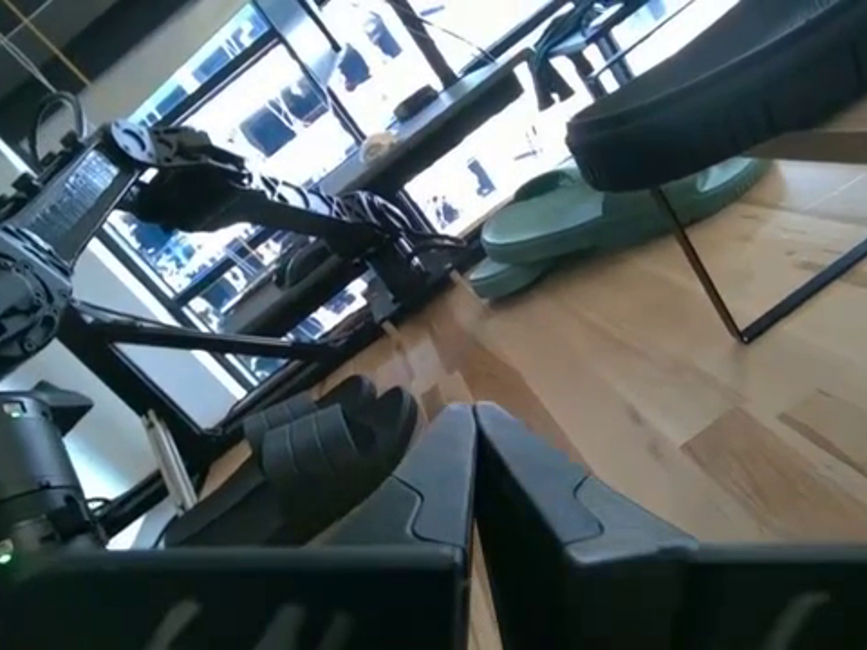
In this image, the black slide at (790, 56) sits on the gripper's right.
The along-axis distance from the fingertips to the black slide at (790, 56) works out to 89 millimetres.
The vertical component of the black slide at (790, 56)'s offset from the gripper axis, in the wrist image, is 70 millimetres up.
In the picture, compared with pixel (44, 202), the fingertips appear lower.
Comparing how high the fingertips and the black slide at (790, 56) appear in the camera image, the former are lower.
